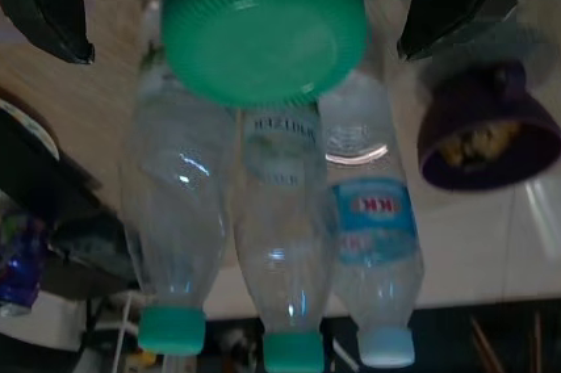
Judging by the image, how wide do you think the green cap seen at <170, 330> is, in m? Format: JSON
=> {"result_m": 0.020}
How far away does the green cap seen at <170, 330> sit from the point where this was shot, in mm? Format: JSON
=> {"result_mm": 227}
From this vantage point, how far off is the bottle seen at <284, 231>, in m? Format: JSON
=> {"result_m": 0.276}
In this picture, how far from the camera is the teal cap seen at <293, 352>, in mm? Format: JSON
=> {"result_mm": 248}
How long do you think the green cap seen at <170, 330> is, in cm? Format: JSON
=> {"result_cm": 2.9}
